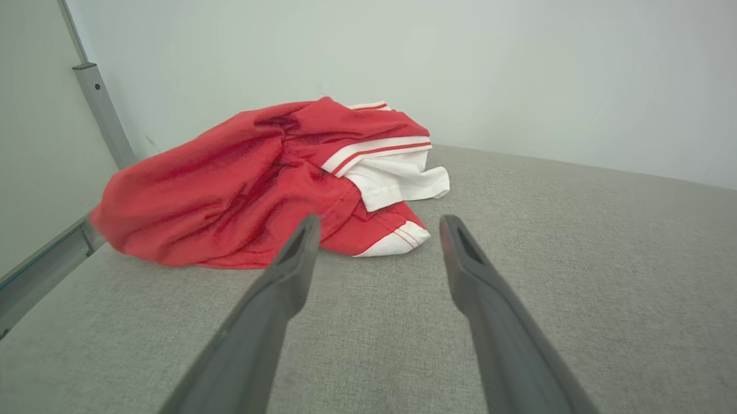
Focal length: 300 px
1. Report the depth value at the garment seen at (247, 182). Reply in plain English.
The estimated depth of the garment seen at (247, 182) from the camera is 0.23 m.
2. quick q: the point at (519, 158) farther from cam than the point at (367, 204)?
yes
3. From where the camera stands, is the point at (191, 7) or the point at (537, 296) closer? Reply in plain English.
For the point at (191, 7) versus the point at (537, 296), closer to the camera is the point at (537, 296).
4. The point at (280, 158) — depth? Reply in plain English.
The point at (280, 158) is at a depth of 0.25 m.
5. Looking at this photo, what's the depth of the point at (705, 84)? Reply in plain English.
Relative to the camera, the point at (705, 84) sits at a depth of 0.47 m.
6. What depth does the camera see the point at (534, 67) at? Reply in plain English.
The z-distance from the camera to the point at (534, 67) is 0.51 m.
